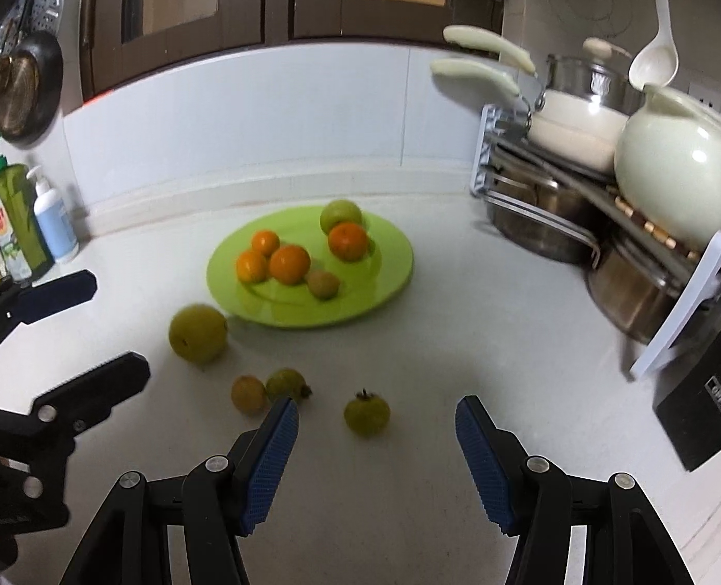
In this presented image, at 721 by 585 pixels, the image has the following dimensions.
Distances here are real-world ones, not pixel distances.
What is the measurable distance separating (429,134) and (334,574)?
1.800 feet

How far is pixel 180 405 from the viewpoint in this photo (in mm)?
212

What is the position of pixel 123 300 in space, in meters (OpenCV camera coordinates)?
(-0.288, 0.004, 0.309)

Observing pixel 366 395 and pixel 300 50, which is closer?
pixel 366 395

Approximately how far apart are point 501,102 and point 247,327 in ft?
1.668

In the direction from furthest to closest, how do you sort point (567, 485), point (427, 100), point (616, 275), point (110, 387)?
point (427, 100) → point (616, 275) → point (110, 387) → point (567, 485)

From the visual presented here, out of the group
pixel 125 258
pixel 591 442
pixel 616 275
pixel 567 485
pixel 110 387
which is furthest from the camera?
pixel 125 258

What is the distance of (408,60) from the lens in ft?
1.251

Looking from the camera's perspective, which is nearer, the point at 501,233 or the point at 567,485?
the point at 567,485

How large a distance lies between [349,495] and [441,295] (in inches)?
8.31

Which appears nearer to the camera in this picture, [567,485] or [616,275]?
[567,485]

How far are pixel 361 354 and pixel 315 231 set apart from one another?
20.0 centimetres

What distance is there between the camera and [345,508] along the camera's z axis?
0.528 feet

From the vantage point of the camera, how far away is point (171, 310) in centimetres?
29.6

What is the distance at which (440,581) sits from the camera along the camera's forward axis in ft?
0.397

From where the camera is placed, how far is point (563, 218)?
32.9 centimetres

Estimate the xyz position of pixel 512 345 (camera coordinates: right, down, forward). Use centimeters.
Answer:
(13.7, 4.7, 26.3)

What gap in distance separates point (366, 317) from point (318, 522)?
0.180 m

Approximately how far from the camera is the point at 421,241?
0.397m

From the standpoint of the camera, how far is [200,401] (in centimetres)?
21.7

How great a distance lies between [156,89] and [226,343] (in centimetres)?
41.8

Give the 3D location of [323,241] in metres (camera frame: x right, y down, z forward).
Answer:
(-0.045, -0.062, 0.382)

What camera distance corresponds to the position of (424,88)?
41.3 cm
